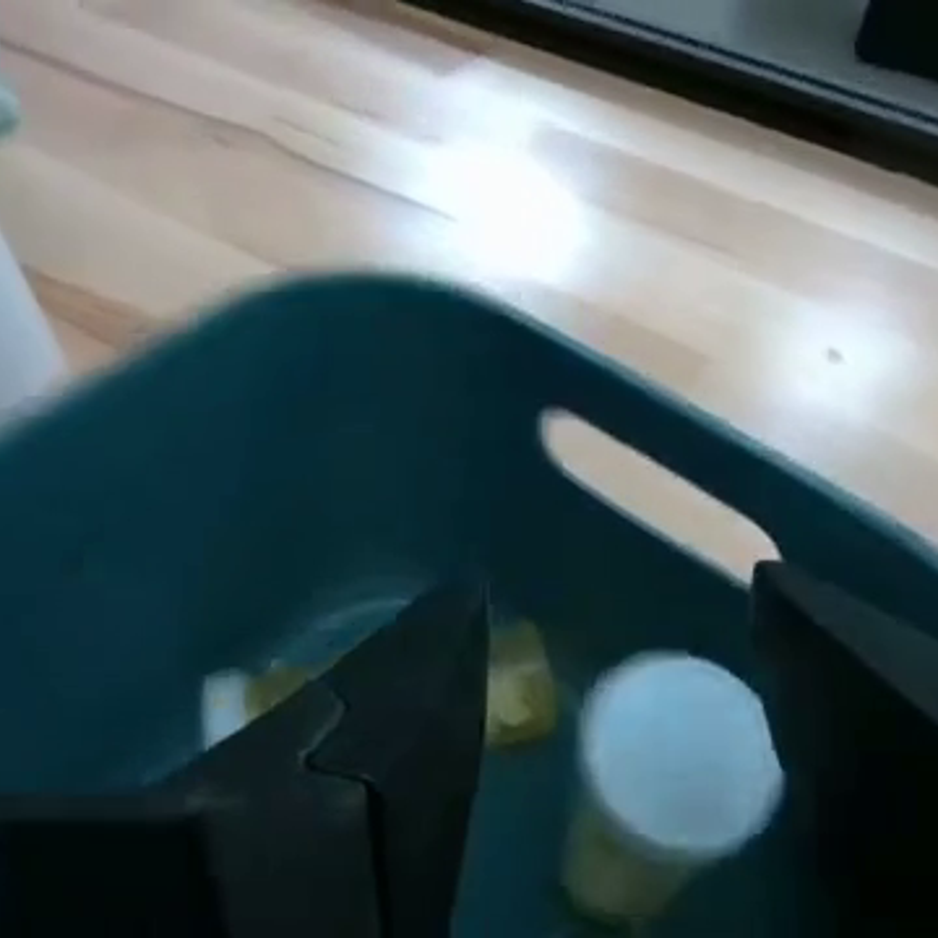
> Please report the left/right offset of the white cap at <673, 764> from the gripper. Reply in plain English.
Just about 0.2 inches to the right.
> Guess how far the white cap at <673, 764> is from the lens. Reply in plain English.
About 4.6 inches from the camera.
